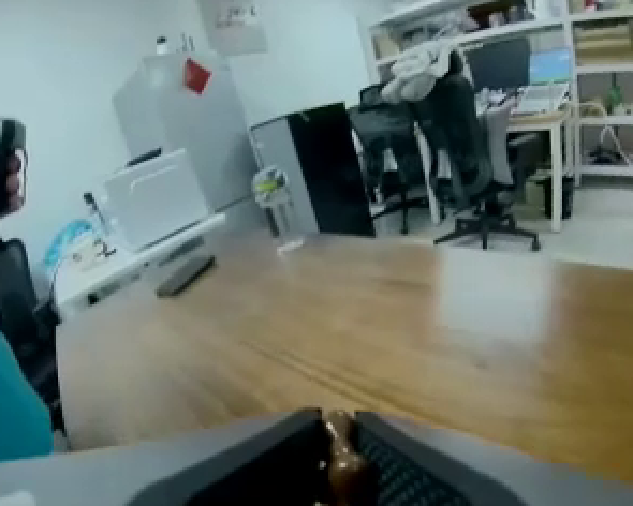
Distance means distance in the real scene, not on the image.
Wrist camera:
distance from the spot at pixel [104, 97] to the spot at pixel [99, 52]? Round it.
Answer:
32cm
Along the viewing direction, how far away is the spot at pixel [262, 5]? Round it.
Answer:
242cm
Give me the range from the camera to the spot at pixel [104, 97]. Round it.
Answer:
181cm
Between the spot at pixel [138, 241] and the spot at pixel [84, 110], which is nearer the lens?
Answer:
the spot at pixel [138, 241]
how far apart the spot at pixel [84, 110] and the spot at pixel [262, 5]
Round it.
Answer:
173cm
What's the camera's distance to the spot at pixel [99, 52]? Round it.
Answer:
174cm
